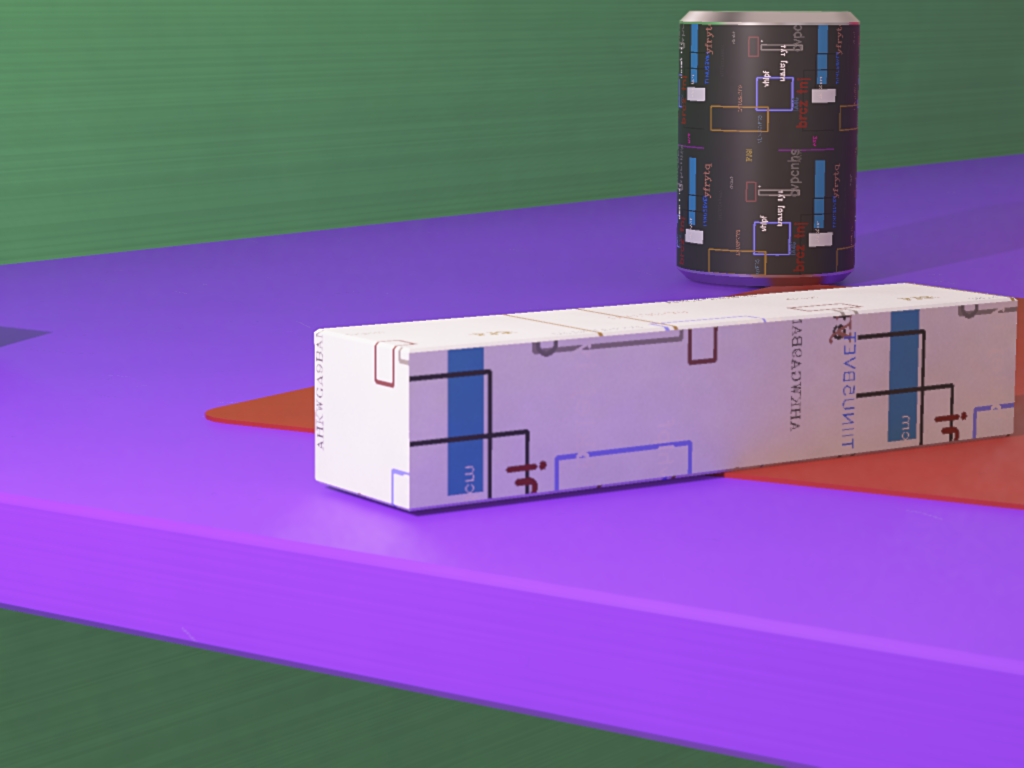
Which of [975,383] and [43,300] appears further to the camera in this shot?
[43,300]

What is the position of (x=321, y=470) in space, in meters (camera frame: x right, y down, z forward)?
(-0.046, 0.021, 0.640)

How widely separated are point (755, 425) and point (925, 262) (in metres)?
0.537

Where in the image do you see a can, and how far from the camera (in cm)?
(767,147), 106.0 cm

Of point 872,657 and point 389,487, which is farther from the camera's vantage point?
point 389,487

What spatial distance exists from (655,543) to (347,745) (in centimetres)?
82.5

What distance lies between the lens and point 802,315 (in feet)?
2.191

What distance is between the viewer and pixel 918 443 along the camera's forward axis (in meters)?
0.695

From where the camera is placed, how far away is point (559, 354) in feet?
2.055

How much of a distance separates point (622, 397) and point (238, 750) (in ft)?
2.353

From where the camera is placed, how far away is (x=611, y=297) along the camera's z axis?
3.423 ft

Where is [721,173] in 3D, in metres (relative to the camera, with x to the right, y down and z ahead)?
(0.085, -0.085, 1.068)

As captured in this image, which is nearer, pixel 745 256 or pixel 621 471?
pixel 621 471

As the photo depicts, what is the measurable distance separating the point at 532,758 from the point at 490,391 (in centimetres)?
93.0

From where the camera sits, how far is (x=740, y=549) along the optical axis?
0.575m

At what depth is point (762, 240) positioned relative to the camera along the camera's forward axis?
106.6 cm

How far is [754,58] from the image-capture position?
3.464 feet

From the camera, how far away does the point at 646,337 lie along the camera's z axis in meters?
0.640
